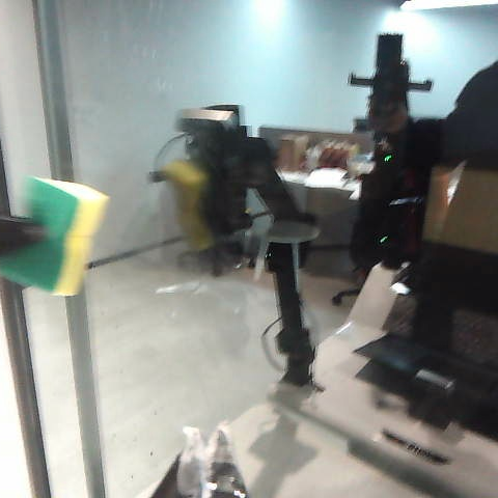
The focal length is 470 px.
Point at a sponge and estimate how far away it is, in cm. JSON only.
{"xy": [67, 208], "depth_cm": 44.1}
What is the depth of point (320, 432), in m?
1.06
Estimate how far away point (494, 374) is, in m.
1.16
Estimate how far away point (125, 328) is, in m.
3.07
